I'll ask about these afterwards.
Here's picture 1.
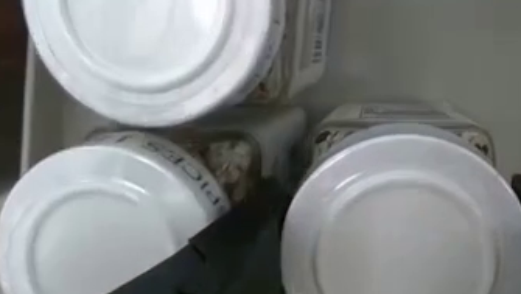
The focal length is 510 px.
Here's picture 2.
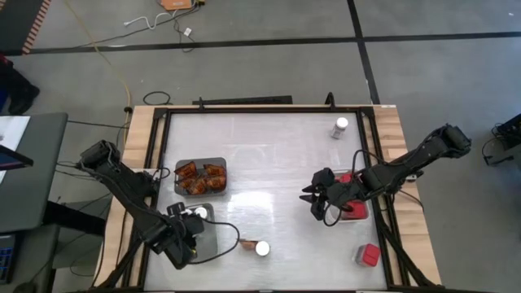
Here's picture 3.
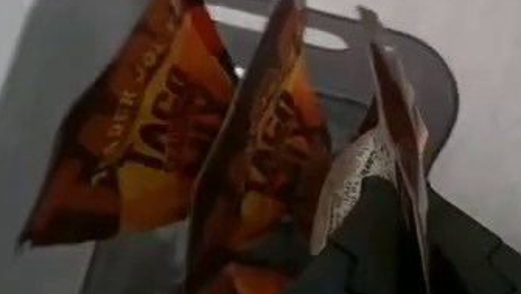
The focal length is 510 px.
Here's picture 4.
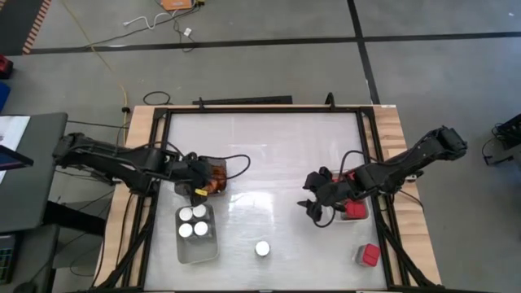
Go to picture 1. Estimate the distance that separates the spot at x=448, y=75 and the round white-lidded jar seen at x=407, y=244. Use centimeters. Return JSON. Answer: {"value_cm": 12.0}
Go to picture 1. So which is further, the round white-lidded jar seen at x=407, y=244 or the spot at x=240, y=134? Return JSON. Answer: {"value": "spot at x=240, y=134"}
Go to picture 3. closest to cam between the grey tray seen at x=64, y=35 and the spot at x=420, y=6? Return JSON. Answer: {"value": "grey tray seen at x=64, y=35"}
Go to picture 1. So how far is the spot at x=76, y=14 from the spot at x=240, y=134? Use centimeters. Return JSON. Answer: {"value_cm": 5.0}
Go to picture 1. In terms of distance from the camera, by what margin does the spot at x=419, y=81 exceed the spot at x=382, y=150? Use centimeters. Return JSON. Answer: {"value_cm": 10.4}
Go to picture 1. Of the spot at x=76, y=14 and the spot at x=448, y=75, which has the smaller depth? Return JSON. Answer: {"value": "spot at x=76, y=14"}
